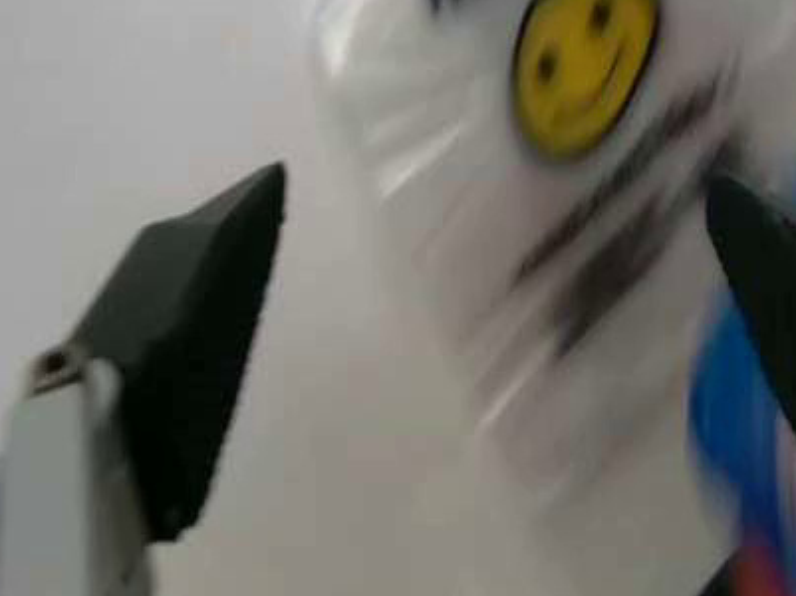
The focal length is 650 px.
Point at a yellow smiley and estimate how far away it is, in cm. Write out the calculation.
Position in the image: (586, 42)
Opposite edges: (520, 33), (637, 82)
Apparent size = √((637 - 520)² + (82 - 33)²) = 127 px
True size ≈ 8.4 cm
Distance from the camera = focal length × true size / apparent size = 650 × 8.4 / 127 = 43.0 cm
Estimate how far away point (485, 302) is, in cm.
44.6
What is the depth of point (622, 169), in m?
0.438
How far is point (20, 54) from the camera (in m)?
0.363
